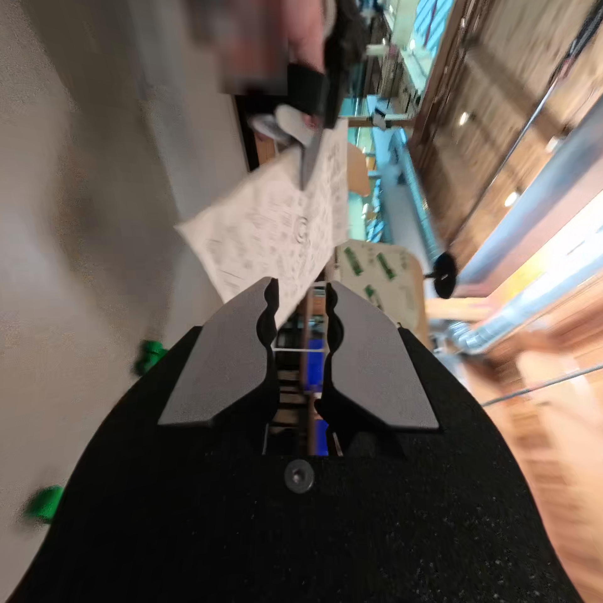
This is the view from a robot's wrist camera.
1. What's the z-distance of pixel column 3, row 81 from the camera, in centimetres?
10.5 centimetres.
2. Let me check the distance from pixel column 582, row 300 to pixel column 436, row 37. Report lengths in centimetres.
567.1 centimetres.
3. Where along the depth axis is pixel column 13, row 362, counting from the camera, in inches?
4.4 inches.
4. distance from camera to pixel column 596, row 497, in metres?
2.061 metres.
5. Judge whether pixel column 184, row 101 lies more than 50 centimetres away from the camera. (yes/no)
No.
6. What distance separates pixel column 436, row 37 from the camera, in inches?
193.7 inches.
